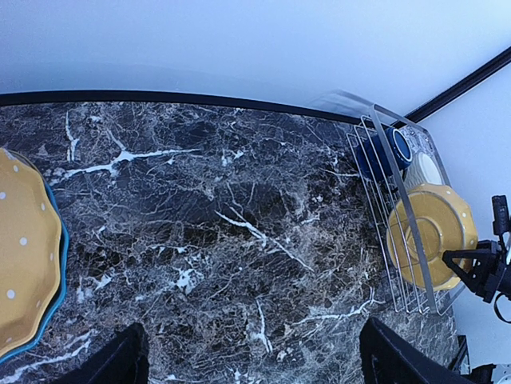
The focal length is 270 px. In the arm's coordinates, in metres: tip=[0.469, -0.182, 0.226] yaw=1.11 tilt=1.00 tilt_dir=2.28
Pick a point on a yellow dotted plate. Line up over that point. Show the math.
Yellow dotted plate: at (30, 228)
Spot straight below the gripper: (151, 323)
Gap right in the image ~ -0.132 m
Gap up in the image ~ 0.065 m
Image right, in the arm's axes = (cos(yaw), sin(yaw)) = (cos(1.11), sin(1.11)) = (0.445, 0.896)
Image up, in the arm's axes = (-sin(yaw), cos(yaw)) = (-0.896, 0.445)
Move = gap right * image right + gap up * image up = -0.132 * (0.445, 0.896) + 0.065 * (-0.896, 0.445) = (-0.117, -0.089) m
Goal = tip + move = (0.469, -0.182) + (-0.117, -0.089) = (0.352, -0.271) m
Length of the move = sqrt((-0.117)**2 + (-0.089)**2) = 0.147 m
Lined up to begin with (within 0.02 m)? 0.147 >= 0.02, so no
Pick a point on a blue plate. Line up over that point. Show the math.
Blue plate: at (59, 296)
Spot straight below the gripper: (151, 323)
Gap right in the image ~ -0.092 m
Gap up in the image ~ 0.012 m
Image right, in the arm's axes = (cos(yaw), sin(yaw)) = (cos(1.11), sin(1.11)) = (0.445, 0.896)
Image up, in the arm's axes = (-sin(yaw), cos(yaw)) = (-0.896, 0.445)
Move = gap right * image right + gap up * image up = -0.092 * (0.445, 0.896) + 0.012 * (-0.896, 0.445) = (-0.052, -0.077) m
Goal = tip + move = (0.469, -0.182) + (-0.052, -0.077) = (0.417, -0.259) m
Length of the move = sqrt((-0.052)**2 + (-0.077)**2) = 0.093 m
Lined up to begin with (within 0.02 m)? 0.093 >= 0.02, so no
